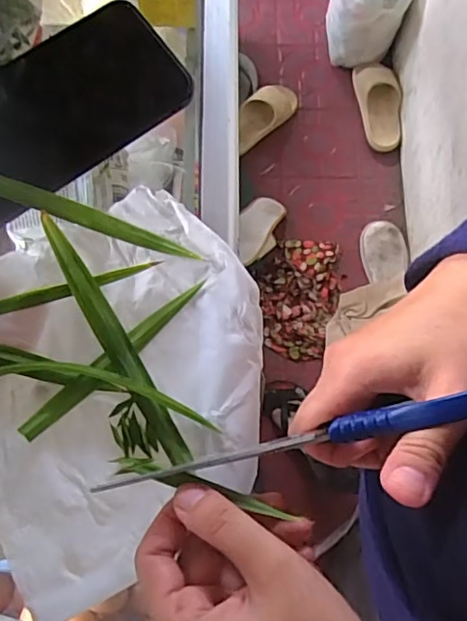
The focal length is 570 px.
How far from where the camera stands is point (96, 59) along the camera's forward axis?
0.34 m

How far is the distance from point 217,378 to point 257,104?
1222 mm

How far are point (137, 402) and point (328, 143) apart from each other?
4.199 ft

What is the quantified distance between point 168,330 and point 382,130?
1.28m

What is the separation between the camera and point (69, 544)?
0.28 meters

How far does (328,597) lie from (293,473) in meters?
0.99

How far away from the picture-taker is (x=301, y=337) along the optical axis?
4.206ft

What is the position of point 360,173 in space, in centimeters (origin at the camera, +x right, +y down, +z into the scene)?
(31.3, -34.1, 143.8)

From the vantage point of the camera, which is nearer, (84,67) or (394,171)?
(84,67)

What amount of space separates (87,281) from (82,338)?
3.2cm

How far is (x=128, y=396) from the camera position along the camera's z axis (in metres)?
0.29

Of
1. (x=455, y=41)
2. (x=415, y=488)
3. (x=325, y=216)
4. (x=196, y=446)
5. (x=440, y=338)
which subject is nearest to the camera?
(x=415, y=488)

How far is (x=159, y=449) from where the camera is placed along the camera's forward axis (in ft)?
0.96

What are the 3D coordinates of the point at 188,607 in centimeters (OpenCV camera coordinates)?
(-1.8, 12.0, 22.6)

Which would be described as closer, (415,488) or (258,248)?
(415,488)

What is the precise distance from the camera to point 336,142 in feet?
4.77

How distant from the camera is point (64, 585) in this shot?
27.1cm

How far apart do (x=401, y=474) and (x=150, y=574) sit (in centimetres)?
11.3

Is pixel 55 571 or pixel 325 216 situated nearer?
pixel 55 571

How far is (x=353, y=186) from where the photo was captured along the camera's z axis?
142.2 centimetres

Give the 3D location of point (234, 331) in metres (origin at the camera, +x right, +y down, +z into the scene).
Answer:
(0.000, 0.011, 0.310)

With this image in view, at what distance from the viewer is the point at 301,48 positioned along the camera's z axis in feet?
5.02

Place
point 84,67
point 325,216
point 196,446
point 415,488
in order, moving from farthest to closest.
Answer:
point 325,216
point 84,67
point 196,446
point 415,488
